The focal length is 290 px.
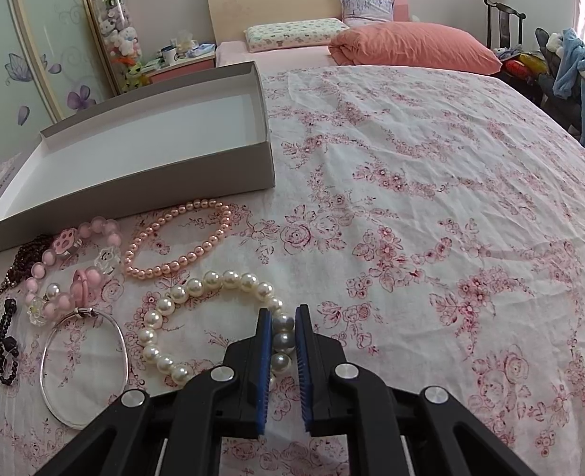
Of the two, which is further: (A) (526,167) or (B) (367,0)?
(B) (367,0)

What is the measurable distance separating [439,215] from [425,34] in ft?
3.92

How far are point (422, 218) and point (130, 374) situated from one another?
18.0 cm

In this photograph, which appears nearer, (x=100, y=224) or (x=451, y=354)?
(x=451, y=354)

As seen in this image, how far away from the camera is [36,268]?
147 mm

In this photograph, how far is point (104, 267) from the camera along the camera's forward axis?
15.0 centimetres

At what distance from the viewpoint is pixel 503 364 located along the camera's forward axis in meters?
0.10

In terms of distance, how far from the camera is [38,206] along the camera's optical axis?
0.15 metres

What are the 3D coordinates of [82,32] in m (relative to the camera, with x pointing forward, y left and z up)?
(1.215, 1.416, 1.423)

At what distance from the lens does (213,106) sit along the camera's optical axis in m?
0.28

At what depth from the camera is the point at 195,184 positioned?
17.3 cm

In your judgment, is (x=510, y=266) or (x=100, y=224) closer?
(x=510, y=266)

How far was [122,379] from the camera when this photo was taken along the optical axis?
11.0 cm

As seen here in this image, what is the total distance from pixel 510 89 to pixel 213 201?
1.625ft

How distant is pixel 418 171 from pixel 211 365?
17.8 centimetres

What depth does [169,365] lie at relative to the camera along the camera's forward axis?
0.11 metres

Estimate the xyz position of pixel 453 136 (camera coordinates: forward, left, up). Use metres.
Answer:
(0.221, -0.145, 0.091)
